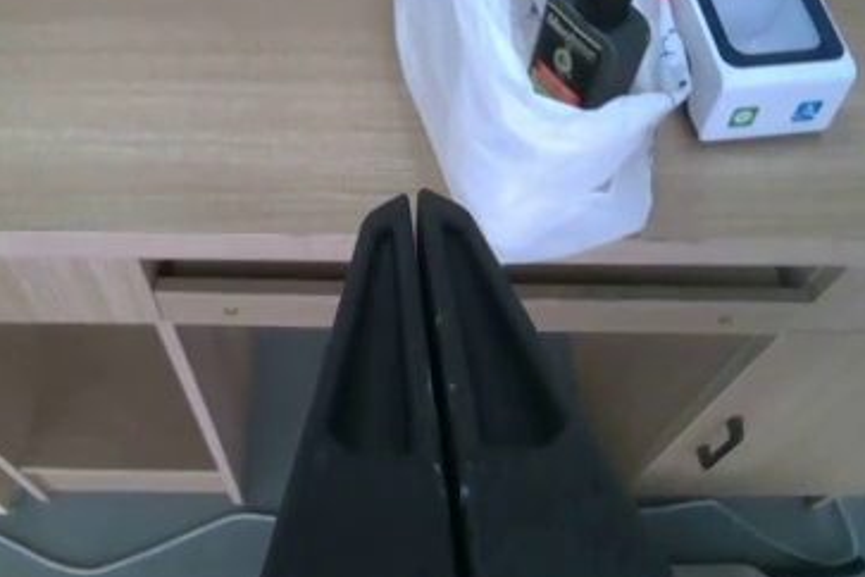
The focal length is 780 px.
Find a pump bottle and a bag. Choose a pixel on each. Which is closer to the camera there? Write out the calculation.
Pump bottle: pixel (589, 27), depth ≈ 46.8 cm
Bag: pixel (492, 122), depth ≈ 41.3 cm
Comparison: 41.3 < 46.8
Closer to the camera: bag
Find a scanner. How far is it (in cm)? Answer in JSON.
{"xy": [758, 44], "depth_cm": 52.0}
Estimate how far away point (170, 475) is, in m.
1.06
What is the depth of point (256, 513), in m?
1.13
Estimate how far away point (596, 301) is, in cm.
59.9
